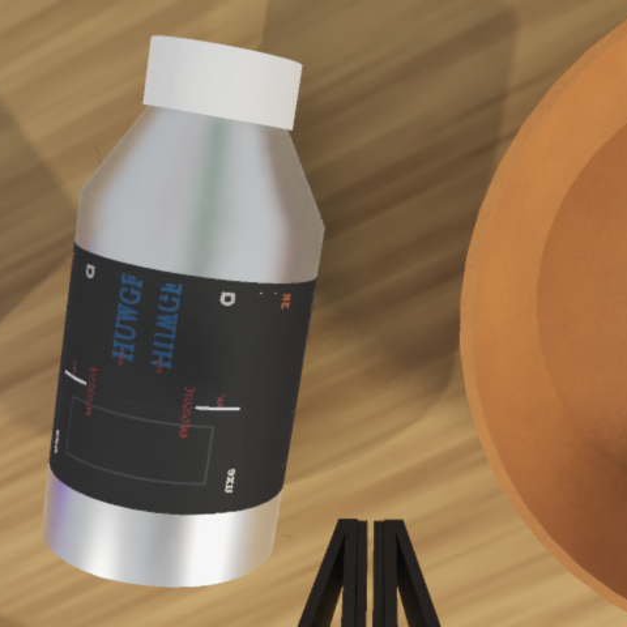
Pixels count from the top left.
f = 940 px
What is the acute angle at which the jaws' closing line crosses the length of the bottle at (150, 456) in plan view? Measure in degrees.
81

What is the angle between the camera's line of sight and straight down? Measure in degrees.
12

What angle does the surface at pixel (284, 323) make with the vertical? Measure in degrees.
31

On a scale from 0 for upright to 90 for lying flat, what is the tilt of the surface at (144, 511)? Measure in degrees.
85

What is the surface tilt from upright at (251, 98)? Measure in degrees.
56

